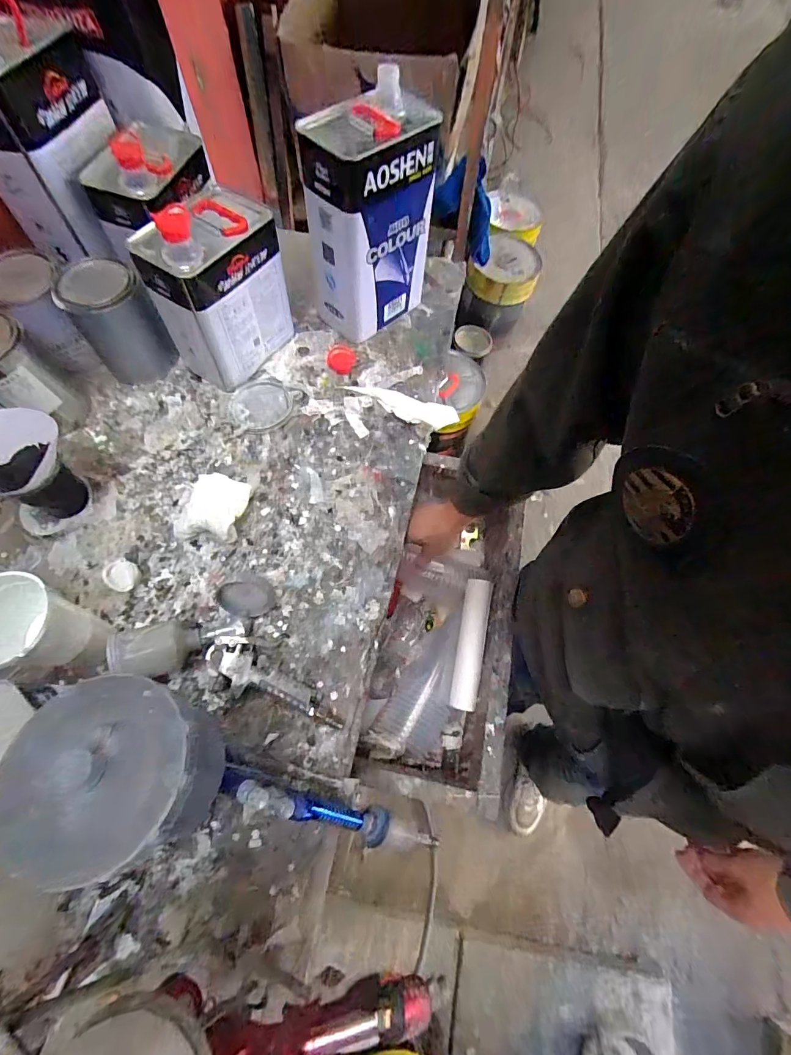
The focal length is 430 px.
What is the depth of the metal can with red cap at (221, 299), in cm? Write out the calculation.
Edges: (177, 202), (261, 366)
Actual size: about 26.0 cm
Size in pixels = sqrt((261 - 177)^2 + (366 - 202)^2) = 184 px
Distance from the camera = focal length * actual size / size in pixels = 430 * 26.0 / 184 = 60.8 cm
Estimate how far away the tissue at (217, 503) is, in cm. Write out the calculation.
Edges: (180, 507), (247, 507)
Actual size: about 8.7 cm
Size in pixels = 247 - 180 = 67 px
Distance from the camera = focal length * actual size / size in pixels = 430 * 8.7 / 67 = 55.8 cm
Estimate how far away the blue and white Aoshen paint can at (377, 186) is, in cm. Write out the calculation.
Edges: (379, 65), (411, 311)
Actual size: about 37.3 cm
Size in pixels = sqrt((411 - 379)^2 + (311 - 65)^2) = 248 px
Distance from the camera = focal length * actual size / size in pixels = 430 * 37.3 / 248 = 64.7 cm
